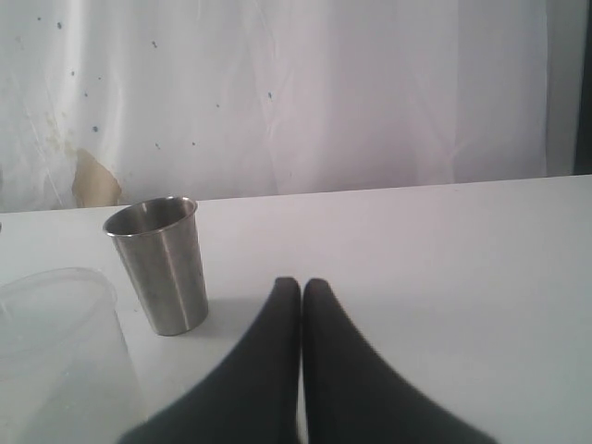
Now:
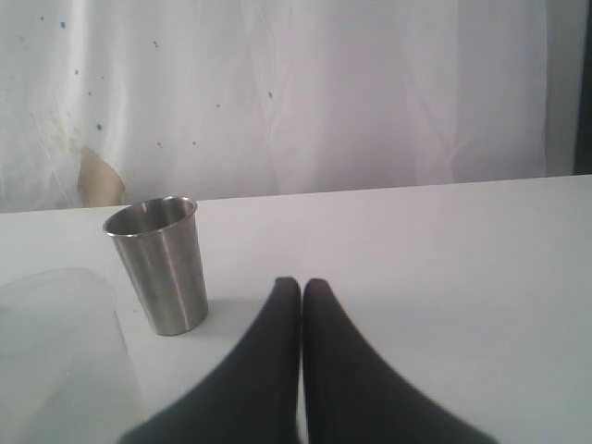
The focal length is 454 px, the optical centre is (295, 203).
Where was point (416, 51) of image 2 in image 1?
[416, 51]
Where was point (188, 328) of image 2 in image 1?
[188, 328]
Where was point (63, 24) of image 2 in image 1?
[60, 25]
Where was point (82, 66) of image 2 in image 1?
[79, 66]
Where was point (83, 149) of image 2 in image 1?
[79, 151]
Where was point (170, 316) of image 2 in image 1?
[170, 317]
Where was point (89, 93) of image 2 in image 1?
[86, 94]
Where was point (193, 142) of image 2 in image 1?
[191, 144]
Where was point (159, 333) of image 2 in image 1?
[159, 333]
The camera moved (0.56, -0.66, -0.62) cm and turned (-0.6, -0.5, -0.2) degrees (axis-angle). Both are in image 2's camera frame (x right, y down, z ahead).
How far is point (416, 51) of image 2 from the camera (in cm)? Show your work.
Match in image 1: (416, 51)
Lens distortion: small
Corrected for the turn = (416, 51) rotated by (0.6, 0.5, 0.2) degrees = (421, 46)
Parallax in x = 421 - 416 = 5 px, too small to triangulate
Depth by eye: about 70.8 cm
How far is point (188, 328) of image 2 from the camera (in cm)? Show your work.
Match in image 1: (188, 328)
Lens distortion: small
Corrected for the turn = (188, 328) rotated by (0.6, 0.5, 0.2) degrees = (192, 322)
Parallax in y = 322 - 328 = -6 px, too small to triangulate
Depth by eye: about 44.1 cm
